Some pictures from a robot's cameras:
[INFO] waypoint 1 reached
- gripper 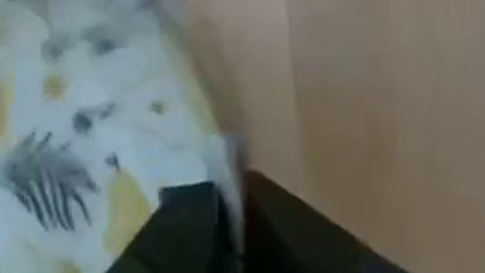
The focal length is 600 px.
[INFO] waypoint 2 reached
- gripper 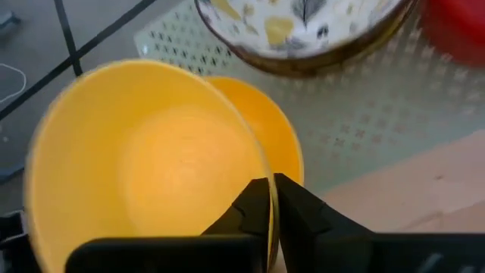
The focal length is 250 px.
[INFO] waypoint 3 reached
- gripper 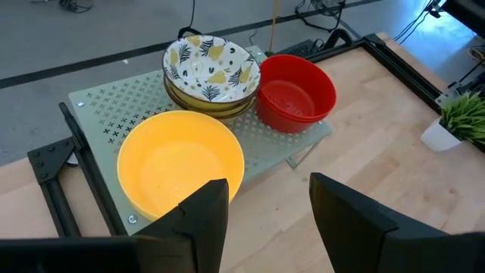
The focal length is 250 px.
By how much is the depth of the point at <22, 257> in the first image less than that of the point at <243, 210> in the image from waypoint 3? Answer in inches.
11.7 inches.
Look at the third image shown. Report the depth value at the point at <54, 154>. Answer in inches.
15.1 inches.
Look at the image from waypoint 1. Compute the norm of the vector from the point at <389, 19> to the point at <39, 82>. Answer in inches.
3.2 inches.
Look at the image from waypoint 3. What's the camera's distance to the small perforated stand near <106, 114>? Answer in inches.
12.5 inches.
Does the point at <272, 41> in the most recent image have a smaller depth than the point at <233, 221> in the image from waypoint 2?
Nope.
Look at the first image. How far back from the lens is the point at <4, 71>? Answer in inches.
5.0 inches.
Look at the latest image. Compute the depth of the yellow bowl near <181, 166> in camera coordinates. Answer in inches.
10.0 inches.
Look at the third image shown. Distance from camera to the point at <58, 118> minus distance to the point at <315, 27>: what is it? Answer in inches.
-39.2 inches.
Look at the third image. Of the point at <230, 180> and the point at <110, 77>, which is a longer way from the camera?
The point at <110, 77>.
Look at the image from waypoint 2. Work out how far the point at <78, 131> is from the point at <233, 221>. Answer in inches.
4.0 inches.
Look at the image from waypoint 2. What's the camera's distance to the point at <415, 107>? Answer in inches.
6.6 inches.
